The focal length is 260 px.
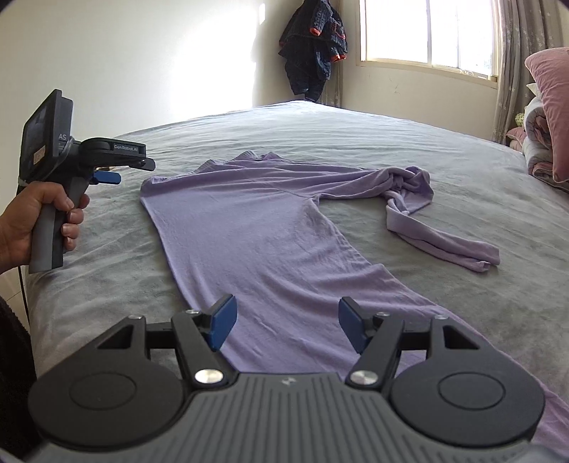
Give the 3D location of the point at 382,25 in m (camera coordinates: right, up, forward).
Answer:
(0.948, 2.080, 1.870)

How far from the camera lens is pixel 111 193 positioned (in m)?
0.40

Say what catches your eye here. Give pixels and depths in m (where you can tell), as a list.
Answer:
- grey bed (356, 135)
- shirt (256, 228): 0.284 m

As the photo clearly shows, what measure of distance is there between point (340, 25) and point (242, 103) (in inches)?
50.05

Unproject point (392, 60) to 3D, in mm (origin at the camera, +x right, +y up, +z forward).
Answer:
(1004, 1663, 1962)

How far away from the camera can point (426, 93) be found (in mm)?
1914

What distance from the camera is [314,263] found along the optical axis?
23.3 centimetres

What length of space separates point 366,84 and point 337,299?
104.79 inches

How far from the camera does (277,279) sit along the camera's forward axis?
214 millimetres

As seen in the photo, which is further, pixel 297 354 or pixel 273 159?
pixel 273 159

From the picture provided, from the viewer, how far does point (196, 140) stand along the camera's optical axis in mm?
736

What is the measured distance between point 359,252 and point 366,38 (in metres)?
2.79

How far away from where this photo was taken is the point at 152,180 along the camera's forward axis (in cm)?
38.2

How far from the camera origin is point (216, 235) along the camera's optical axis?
0.27 meters

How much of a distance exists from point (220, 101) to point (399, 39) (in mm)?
1817

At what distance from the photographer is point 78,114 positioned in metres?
1.08
